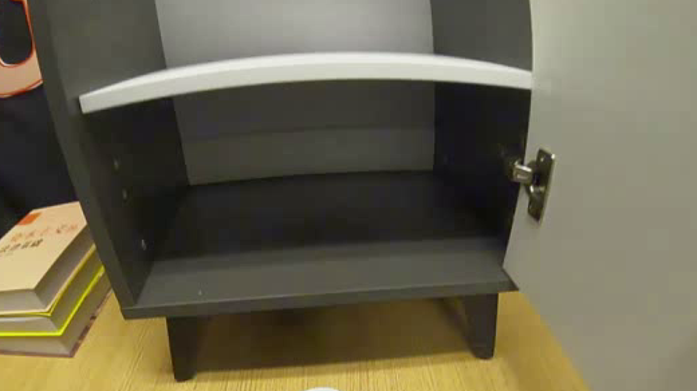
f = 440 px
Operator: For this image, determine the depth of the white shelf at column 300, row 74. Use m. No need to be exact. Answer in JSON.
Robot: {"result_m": 0.27}
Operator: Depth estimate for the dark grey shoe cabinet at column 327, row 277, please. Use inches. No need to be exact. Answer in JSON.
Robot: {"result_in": 13}
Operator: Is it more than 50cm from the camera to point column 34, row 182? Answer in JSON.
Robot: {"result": true}
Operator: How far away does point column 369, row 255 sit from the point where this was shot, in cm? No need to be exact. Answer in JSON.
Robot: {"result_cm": 37}
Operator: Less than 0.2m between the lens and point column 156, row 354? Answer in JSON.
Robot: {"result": false}
